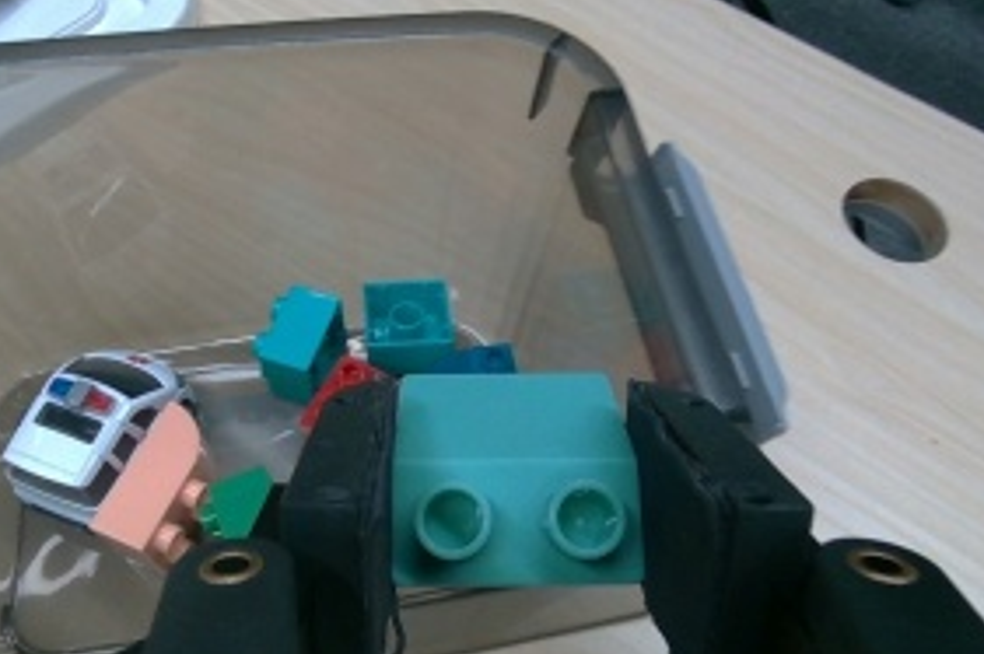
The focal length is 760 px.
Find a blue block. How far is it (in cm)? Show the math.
Position in the image: (302, 347)
Edge pixels: (276, 394), (326, 294)
Apparent span = sqrt((326 - 276)**2 + (394 - 294)**2) = 112 px
Real span ~ 4.1 cm
Distance = focal length * real span / apparent span = 760 * 4.1 / 112 = 27.8 cm
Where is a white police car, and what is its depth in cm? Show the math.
Position in the image: (99, 400)
Edge pixels: (20, 499), (156, 358)
Apparent span = sqrt((156 - 20)**2 + (499 - 358)**2) = 196 px
Real span ~ 6.3 cm
Distance = focal length * real span / apparent span = 760 * 6.3 / 196 = 24.4 cm
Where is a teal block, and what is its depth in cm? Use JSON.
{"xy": [513, 456], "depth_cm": 9.3}
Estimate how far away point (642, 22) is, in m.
0.408
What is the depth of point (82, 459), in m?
0.236
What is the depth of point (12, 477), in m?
0.242
